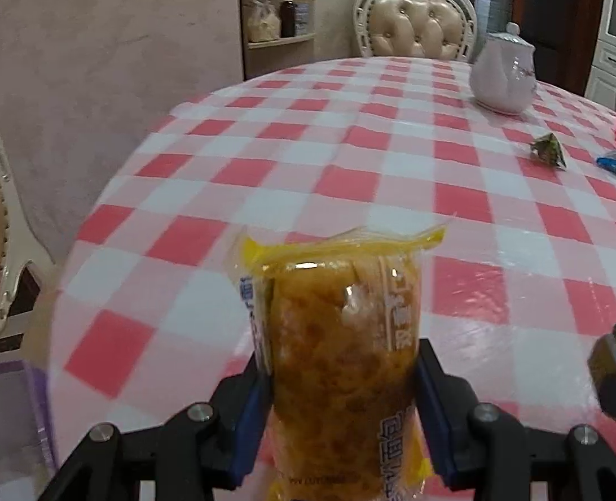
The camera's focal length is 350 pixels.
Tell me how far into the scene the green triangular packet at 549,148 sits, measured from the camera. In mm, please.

Roughly 349 millimetres.

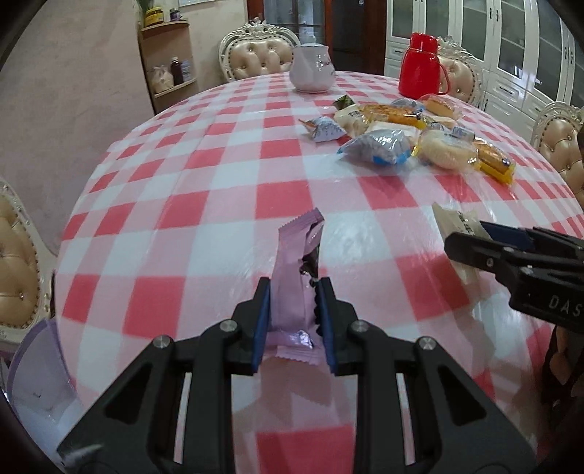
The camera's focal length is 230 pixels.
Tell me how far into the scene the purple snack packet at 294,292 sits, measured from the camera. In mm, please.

Roughly 105 millimetres.

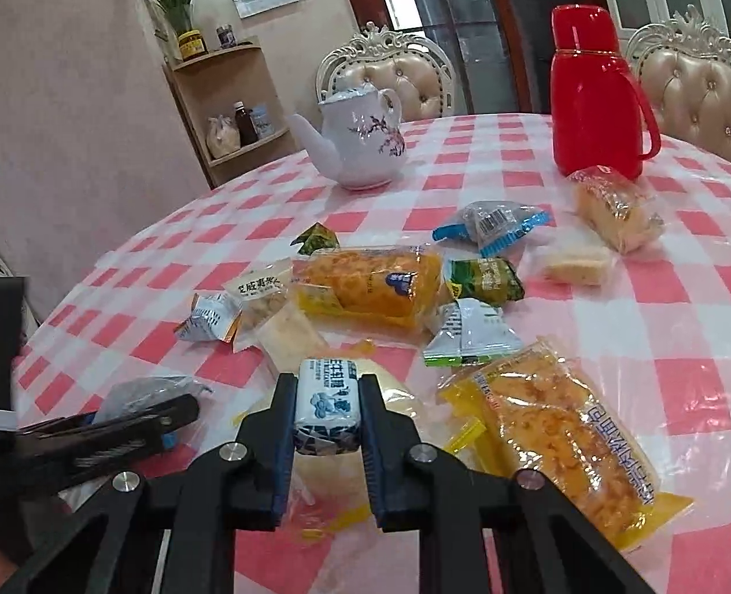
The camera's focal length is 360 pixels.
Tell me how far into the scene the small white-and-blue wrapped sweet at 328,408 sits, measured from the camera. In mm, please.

Roughly 101 millimetres.

